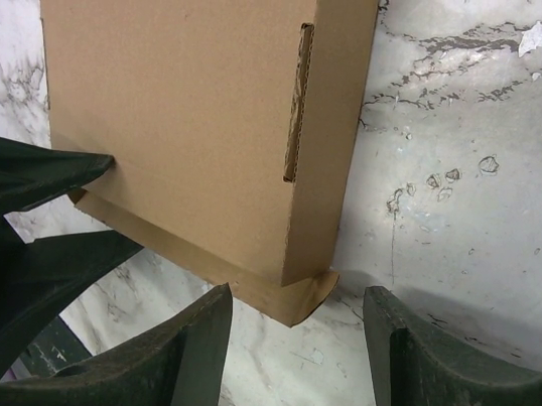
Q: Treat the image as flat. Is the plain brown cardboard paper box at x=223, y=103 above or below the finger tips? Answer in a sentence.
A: In the image, the plain brown cardboard paper box at x=223, y=103 is above the finger tips.
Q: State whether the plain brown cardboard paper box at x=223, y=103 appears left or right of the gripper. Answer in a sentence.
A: The side of the gripper that the plain brown cardboard paper box at x=223, y=103 is on is the left.
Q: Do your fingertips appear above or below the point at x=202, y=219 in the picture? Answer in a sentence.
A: The fingertips appear below the point at x=202, y=219 in the picture.
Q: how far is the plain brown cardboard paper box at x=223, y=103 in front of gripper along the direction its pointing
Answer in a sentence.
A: Projected onto the approach axis, the distance from the fingertips to the plain brown cardboard paper box at x=223, y=103 comes to 2.1in.
